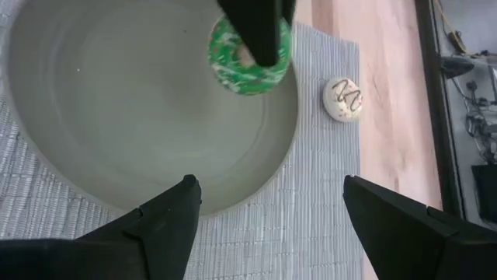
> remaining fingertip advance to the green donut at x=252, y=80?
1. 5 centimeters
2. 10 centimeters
1.
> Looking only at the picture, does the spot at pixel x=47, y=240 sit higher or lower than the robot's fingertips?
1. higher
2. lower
2.
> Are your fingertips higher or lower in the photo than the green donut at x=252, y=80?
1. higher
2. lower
2.
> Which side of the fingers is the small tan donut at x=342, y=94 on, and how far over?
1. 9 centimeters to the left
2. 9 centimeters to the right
2.
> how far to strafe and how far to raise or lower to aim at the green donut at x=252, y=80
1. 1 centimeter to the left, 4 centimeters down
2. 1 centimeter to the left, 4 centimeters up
2.
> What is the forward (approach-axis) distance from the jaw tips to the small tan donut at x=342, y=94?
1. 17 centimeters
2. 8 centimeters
1.
